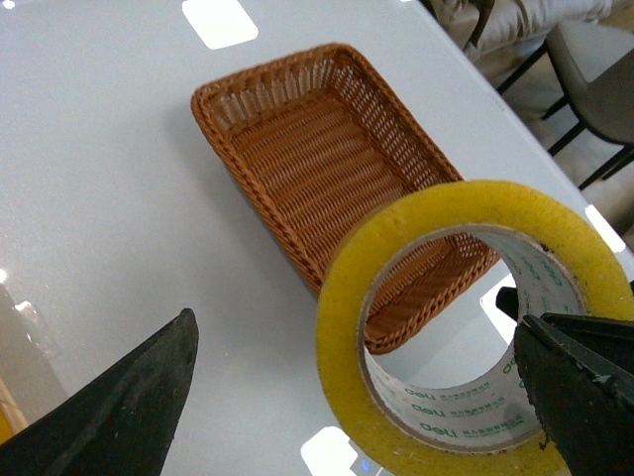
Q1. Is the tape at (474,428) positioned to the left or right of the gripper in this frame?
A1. right

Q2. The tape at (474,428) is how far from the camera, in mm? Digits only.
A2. 138

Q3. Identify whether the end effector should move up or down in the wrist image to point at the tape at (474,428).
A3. down

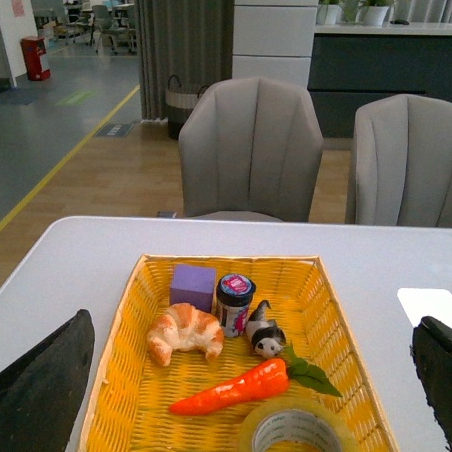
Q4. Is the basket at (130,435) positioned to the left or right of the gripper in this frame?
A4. left

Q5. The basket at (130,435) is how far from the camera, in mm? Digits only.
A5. 415

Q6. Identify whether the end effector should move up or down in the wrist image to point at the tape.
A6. down

